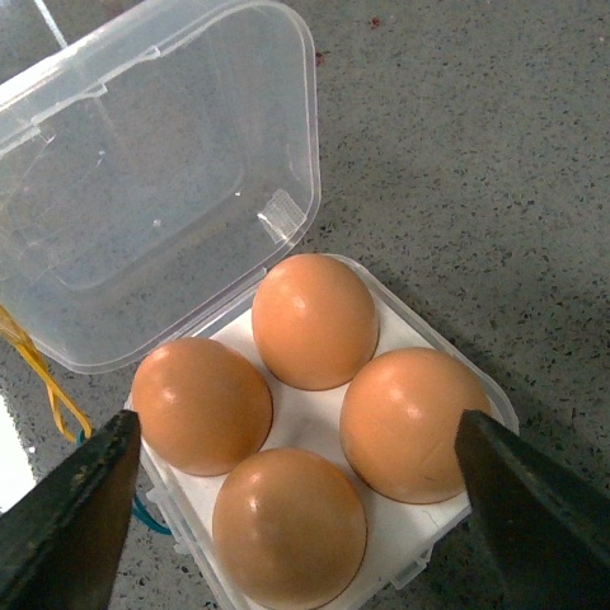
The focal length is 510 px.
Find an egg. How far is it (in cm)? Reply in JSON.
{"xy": [407, 399], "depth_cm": 12.6}
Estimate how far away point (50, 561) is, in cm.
6.4
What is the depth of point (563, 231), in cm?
20.8
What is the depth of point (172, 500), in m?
0.154
